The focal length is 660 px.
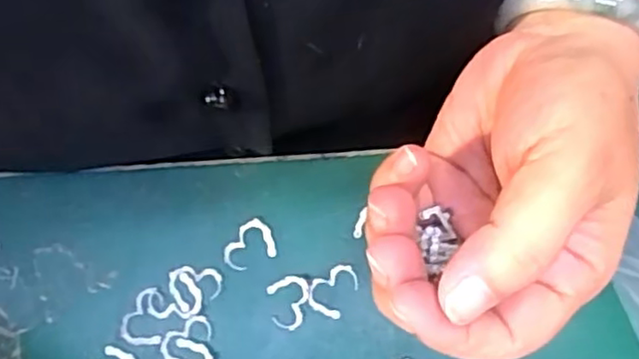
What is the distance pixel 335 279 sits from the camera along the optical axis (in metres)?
0.25

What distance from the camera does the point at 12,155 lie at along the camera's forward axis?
0.23 m

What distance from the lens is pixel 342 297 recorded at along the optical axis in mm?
245

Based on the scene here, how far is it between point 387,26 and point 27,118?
0.12m

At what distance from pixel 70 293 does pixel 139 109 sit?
0.287 ft

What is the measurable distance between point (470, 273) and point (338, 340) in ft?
0.27

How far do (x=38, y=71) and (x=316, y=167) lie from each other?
10.0cm

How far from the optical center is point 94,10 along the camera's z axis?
0.612 ft

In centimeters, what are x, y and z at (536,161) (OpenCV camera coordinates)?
(6.1, -0.5, 17.6)

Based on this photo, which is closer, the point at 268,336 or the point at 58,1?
the point at 58,1

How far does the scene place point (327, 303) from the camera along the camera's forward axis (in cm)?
24.6

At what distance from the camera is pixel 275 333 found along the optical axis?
248 millimetres

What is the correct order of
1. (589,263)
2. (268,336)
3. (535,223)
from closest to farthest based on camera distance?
(535,223)
(589,263)
(268,336)

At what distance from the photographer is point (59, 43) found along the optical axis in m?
0.19

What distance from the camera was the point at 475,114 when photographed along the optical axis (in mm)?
216

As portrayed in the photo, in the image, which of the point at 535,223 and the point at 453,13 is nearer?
the point at 535,223

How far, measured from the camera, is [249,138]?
23.3cm

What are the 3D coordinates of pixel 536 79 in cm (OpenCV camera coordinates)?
(6.5, -3.0, 18.9)

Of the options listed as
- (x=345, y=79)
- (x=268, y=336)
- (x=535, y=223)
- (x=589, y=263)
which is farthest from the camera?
(x=268, y=336)

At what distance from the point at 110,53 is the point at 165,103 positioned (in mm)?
23

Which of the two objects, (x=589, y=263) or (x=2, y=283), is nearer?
(x=589, y=263)

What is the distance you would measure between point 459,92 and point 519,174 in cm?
5.3

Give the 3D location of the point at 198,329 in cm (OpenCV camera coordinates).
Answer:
(-4.2, 5.4, 25.1)
